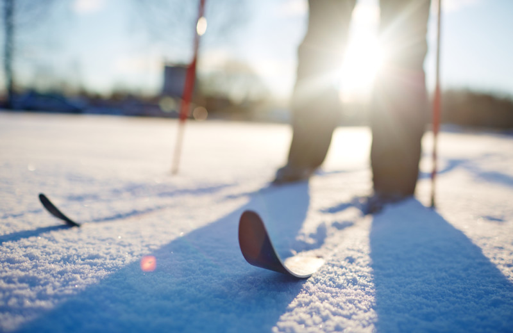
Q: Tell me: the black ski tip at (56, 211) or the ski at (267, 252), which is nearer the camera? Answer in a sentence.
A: In this photo, of the black ski tip at (56, 211) and the ski at (267, 252), the one closer to the camera is the ski.
